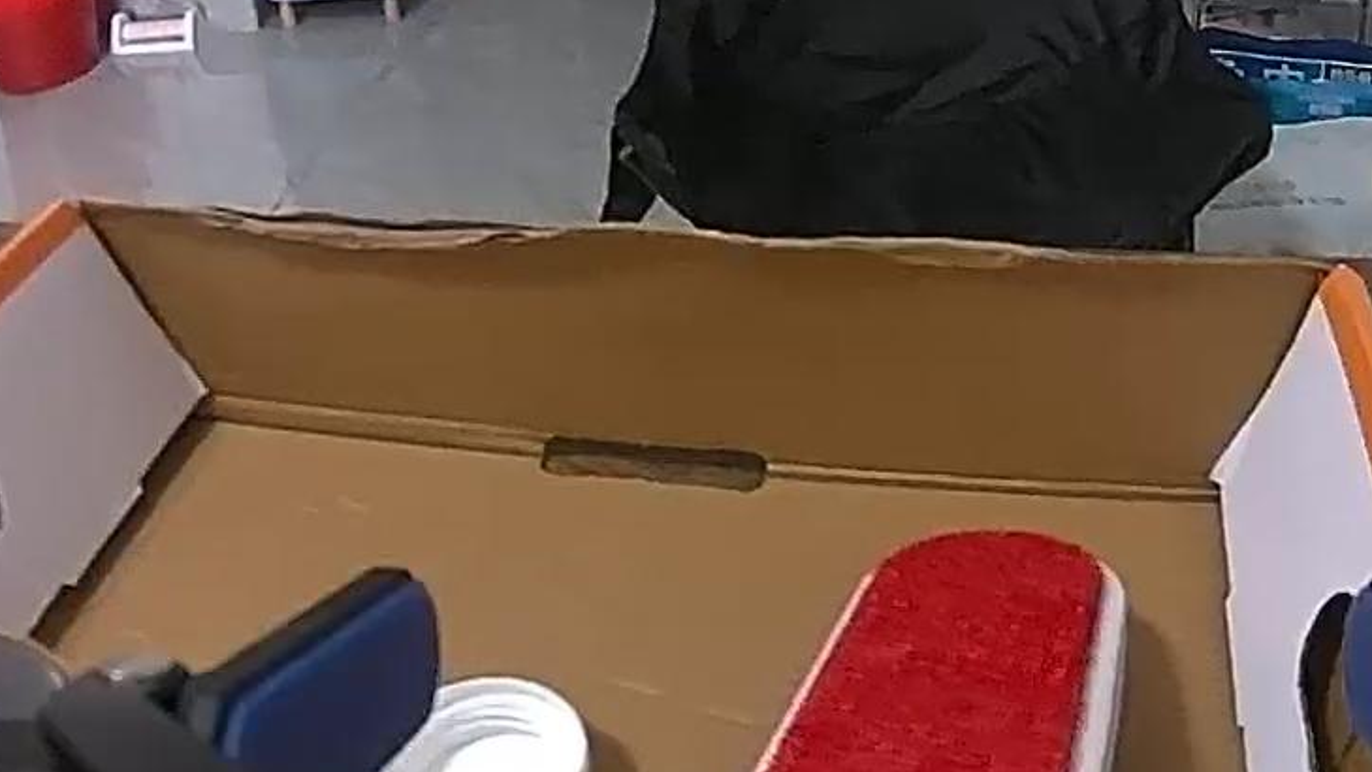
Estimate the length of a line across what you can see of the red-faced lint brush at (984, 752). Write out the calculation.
Actual size ≈ 5.5 cm
Opposite edges: (771, 736), (1113, 762)
Apparent size = √((1113 − 771)² + (762 − 736)²) = 343 px
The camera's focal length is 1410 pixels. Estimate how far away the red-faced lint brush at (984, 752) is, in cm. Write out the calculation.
Distance = focal length × actual size / apparent size = 1410 × 5.5 / 343 = 22.6 cm
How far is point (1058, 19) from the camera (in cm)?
135.8
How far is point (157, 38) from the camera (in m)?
2.512
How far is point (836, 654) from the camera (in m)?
0.246
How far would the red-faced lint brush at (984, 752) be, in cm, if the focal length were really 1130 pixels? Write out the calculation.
Distance = focal length × actual size / apparent size = 1130 × 5.5 / 343 = 18.1 cm
